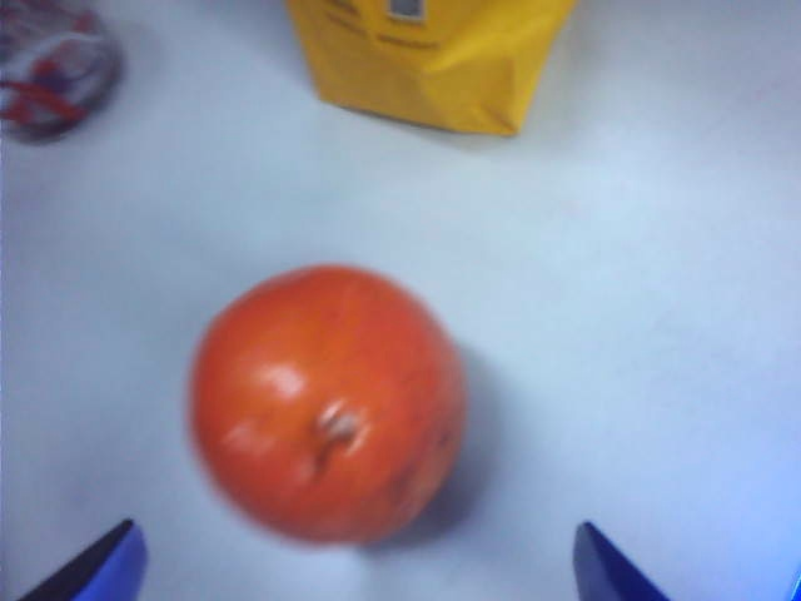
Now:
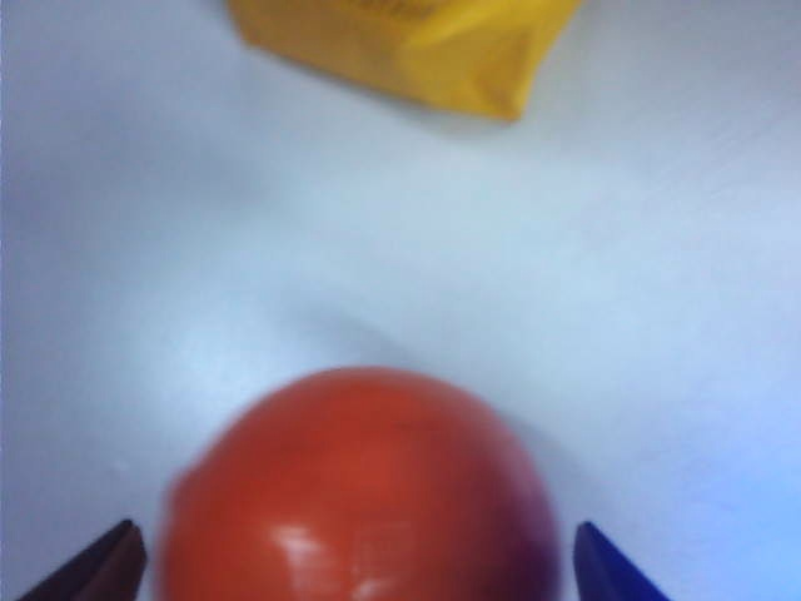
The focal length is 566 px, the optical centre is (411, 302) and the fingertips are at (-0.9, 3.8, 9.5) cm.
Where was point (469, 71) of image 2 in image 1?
[476, 96]
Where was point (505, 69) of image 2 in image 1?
[499, 91]
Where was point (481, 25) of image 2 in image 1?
[477, 54]
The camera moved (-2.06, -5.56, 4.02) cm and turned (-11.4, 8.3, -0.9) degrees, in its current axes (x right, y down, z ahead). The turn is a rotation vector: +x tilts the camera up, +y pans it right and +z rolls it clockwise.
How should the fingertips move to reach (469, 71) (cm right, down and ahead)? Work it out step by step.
Same point in image 1: (476, 96)
Lens distortion: small
Corrected for the turn = (476, 96) rotated by (11.4, -8.3, 0.9) degrees = (400, -41)
Disparity in y = -41 - 71 = -112 px
Pixels from centre = -41 - 302 = -343 px
Depth = (focal length × move down - pixels from centre × move ahead) / disparity = (566 × (-5.56) - (-343) × 4.02) / (-112) = (-3146.96 - (-1378.86)) / (-112) = -1768.1 / (-112) = 15.8 cm
Right of the camera = (x - centre x) × depth / focal length = (469 - 411) × 15.8 / 566 = 1.6 cm
Down from the camera = (y - centre y) × depth / focal length = (71 - 302) × 15.8 / 566 = -6.4 cm
Offset = (right, down, depth) - fingertips = (1.6, -6.4, 15.8) - (-0.9, 3.8, 9.5) = (2.5, -10.2, 6.3) cm
If I closed now, would that point be between the fingertips? no
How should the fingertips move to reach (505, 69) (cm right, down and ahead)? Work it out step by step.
Same point in image 1: (499, 91)
Lens distortion: small
Corrected for the turn = (499, 91) rotated by (11.4, -8.3, 0.9) degrees = (425, -45)
Disparity in y = -45 - 69 = -114 px
Pixels from centre = -45 - 302 = -347 px
Depth = (focal length × move down - pixels from centre × move ahead) / disparity = (566 × (-5.56) - (-347) × 4.02) / (-114) = (-3146.96 - (-1394.94)) / (-114) = -1752.02 / (-114) = 15.4 cm
Right of the camera = (x - centre x) × depth / focal length = (505 - 411) × 15.4 / 566 = 2.6 cm
Down from the camera = (y - centre y) × depth / focal length = (69 - 302) × 15.4 / 566 = -6.3 cm
Offset = (right, down, depth) - fingertips = (2.6, -6.3, 15.4) - (-0.9, 3.8, 9.5) = (3.5, -10.1, 5.9) cm
If I closed now, would that point be between the fingertips? no
